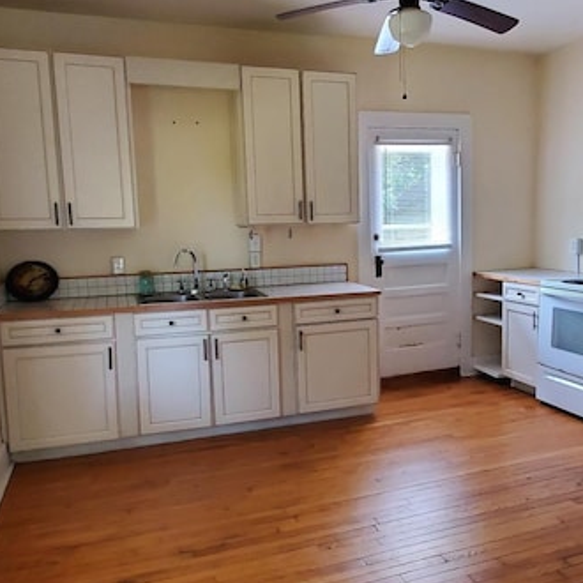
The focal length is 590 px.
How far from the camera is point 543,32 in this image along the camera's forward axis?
4272 millimetres

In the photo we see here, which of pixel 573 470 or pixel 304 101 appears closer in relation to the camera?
pixel 573 470

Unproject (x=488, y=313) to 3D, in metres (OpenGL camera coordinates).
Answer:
(1.75, -0.19, -5.03)

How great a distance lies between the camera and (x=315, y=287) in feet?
14.4

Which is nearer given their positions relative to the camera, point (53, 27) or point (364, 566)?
point (364, 566)

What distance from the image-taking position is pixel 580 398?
3787mm

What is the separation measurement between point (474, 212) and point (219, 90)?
2.29 meters

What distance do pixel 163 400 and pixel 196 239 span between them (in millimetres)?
1203

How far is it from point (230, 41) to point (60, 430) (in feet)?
9.31

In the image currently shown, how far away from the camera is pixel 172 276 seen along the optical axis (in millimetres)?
4312

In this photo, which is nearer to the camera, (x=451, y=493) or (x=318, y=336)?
(x=451, y=493)

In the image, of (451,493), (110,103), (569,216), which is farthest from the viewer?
(569,216)

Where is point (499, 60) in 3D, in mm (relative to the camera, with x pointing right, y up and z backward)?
(1772, 1957, -4831)

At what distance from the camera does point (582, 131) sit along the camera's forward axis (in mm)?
4477

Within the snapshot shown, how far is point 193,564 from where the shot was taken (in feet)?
8.25

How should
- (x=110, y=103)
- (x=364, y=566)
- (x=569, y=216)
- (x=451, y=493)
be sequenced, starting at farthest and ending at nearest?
(x=569, y=216) > (x=110, y=103) > (x=451, y=493) > (x=364, y=566)

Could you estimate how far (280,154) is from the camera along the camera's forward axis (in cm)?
414

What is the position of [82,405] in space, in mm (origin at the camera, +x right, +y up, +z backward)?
(-1237, -687, -3698)

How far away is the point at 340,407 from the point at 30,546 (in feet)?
6.70

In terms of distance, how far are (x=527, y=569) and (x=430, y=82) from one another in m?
3.74

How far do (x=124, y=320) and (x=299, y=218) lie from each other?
1.38 metres

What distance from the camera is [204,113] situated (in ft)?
14.0

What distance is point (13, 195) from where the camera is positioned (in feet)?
12.2
